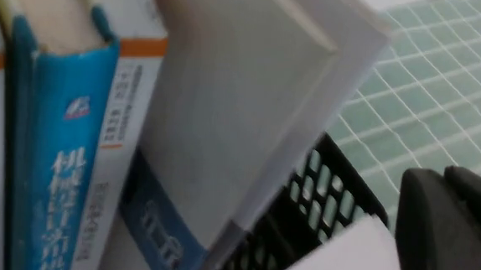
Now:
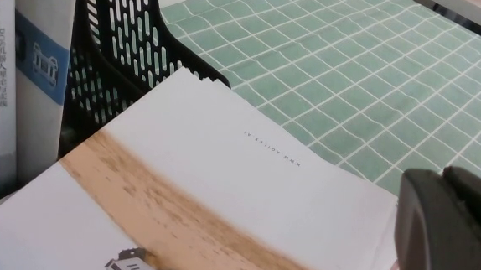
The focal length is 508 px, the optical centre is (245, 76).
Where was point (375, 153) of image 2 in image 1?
out of view
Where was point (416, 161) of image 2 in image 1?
out of view
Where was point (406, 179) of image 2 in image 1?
on the gripper
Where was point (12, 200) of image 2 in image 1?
out of view
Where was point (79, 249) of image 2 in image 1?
out of view
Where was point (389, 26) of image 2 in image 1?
out of view
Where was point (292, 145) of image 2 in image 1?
out of view
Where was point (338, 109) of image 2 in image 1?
out of view
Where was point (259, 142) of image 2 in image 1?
out of view
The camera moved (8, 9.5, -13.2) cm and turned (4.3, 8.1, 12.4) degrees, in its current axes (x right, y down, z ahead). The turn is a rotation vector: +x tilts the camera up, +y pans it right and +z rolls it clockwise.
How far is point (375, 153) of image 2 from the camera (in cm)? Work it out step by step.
In image 1: out of view, so can't triangulate
Depth ≈ 59.6 cm
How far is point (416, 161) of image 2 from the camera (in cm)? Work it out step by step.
In image 1: out of view, so can't triangulate
Depth ≈ 59.8 cm
